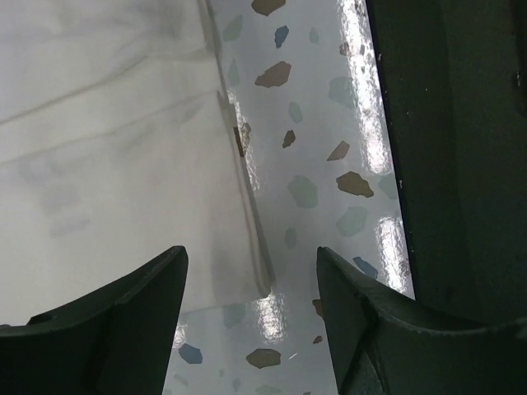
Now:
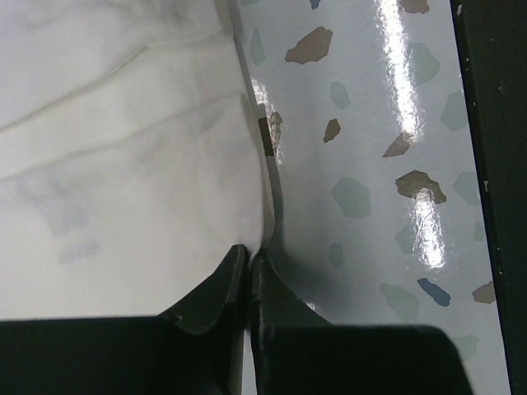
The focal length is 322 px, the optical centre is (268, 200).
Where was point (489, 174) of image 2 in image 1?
[403, 174]
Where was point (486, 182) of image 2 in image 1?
[401, 181]
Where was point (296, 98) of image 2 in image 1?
[263, 113]
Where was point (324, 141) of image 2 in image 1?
[283, 146]
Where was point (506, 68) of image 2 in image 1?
[411, 100]
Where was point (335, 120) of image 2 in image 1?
[291, 131]
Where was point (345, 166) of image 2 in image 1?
[298, 167]
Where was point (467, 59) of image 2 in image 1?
[385, 91]
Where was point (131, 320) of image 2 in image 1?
on the gripper
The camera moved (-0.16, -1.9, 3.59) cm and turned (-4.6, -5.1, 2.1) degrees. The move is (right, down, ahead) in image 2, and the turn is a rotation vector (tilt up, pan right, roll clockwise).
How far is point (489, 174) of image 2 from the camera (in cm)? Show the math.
Match in image 1: (403, 174)
Lens distortion: small
Corrected for the turn = (403, 174) rotated by (4.6, 5.1, -2.1) degrees = (438, 140)
Parallax in x = 438 - 489 = -51 px
Pixels from centre = 438 - 268 = 170 px
Depth = (focal length * move right - pixels from centre * move ahead) / parallax = (322 * (-0.16) - 170 * 3.59) / (-51) = (-51.52 - 610.3) / (-51) = -661.82 / (-51) = 13.0 cm
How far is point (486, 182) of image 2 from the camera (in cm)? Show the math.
Match in image 1: (401, 181)
Lens distortion: small
Corrected for the turn = (401, 181) rotated by (4.6, 5.1, -2.1) degrees = (436, 148)
Parallax in x = 436 - 486 = -50 px
Pixels from centre = 436 - 268 = 168 px
Depth = (focal length * move right - pixels from centre * move ahead) / parallax = (322 * (-0.16) - 168 * 3.59) / (-50) = (-51.52 - 603.12) / (-50) = -654.64 / (-50) = 13.1 cm
